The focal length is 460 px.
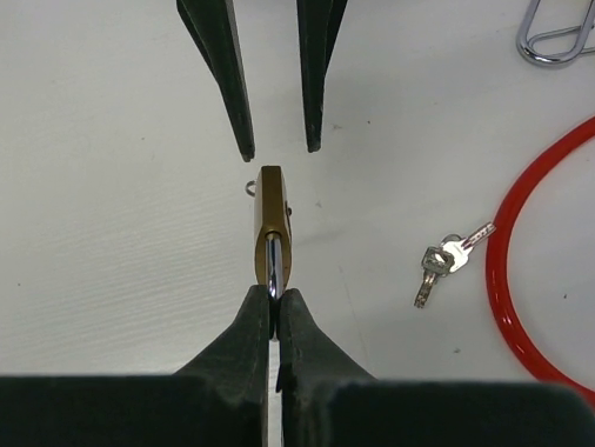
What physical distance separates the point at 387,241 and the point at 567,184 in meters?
0.130

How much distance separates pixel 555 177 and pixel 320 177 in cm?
16.1

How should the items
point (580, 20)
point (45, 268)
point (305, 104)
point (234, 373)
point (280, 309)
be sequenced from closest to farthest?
point (234, 373), point (280, 309), point (305, 104), point (45, 268), point (580, 20)

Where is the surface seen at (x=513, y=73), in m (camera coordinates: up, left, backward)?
(0.110, -0.159, -0.348)

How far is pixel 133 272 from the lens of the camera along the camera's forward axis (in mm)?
306

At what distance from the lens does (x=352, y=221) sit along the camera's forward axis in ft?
1.030

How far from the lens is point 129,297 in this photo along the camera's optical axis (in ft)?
0.985

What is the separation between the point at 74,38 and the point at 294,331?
1.196 feet

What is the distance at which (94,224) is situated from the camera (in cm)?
31.7

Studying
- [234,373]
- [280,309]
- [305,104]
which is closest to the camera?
[234,373]

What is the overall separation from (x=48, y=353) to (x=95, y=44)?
24.1cm

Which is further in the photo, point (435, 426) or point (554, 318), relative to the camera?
point (554, 318)

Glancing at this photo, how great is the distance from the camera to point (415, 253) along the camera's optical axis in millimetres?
306

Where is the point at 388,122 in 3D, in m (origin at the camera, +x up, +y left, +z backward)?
(0.072, -0.065, -0.338)

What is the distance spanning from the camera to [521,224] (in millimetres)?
311

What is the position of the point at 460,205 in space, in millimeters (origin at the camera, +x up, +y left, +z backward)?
(12, -110, -316)

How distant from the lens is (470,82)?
347mm

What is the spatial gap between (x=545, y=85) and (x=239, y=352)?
34.2 cm

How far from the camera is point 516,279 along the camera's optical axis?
0.982 ft

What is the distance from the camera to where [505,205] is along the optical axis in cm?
30.8

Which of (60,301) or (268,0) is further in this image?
(268,0)

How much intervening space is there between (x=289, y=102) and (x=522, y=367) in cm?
23.6
